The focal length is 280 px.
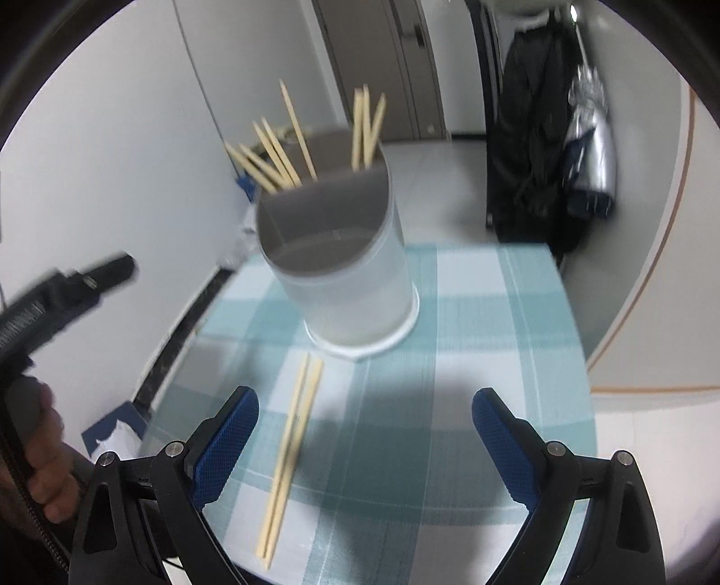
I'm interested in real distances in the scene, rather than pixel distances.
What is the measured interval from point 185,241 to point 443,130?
7.041 ft

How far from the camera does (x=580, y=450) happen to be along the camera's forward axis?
0.14m

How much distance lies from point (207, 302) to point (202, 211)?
40.7 cm

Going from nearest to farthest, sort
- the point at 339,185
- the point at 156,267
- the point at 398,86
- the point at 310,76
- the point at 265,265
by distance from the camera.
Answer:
the point at 339,185 < the point at 265,265 < the point at 156,267 < the point at 310,76 < the point at 398,86

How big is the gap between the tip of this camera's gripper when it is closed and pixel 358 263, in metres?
0.08

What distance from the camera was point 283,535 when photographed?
151mm

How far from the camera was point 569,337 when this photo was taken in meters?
0.21

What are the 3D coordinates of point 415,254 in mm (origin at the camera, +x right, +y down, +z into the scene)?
(60, -71, 339)

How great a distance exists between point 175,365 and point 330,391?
1.02m

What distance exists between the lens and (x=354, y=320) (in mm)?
214

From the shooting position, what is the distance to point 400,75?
64.81 inches

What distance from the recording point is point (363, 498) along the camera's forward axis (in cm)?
16.7

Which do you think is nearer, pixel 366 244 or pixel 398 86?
pixel 366 244

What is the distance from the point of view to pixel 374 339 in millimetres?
236

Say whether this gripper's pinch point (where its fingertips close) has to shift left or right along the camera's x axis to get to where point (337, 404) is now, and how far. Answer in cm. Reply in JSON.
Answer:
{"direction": "left", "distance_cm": 2.6}

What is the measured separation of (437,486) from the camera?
0.532 feet

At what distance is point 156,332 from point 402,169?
5.442 ft

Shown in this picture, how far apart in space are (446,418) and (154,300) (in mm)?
1100

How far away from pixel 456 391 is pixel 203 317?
1.16m

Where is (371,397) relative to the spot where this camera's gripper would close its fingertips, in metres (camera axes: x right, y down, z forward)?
(0.002, 0.035, 0.095)

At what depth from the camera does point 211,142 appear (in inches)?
37.88

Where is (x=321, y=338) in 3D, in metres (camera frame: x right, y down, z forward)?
(-0.042, 0.024, 0.251)

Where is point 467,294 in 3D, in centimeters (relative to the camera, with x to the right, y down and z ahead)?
(10.4, -1.9, 27.7)

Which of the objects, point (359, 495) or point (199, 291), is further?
point (199, 291)

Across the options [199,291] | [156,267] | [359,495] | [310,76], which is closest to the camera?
[359,495]

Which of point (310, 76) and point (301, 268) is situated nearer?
point (301, 268)

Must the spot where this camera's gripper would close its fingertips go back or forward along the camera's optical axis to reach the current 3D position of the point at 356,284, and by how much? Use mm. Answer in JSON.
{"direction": "forward", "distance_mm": 58}
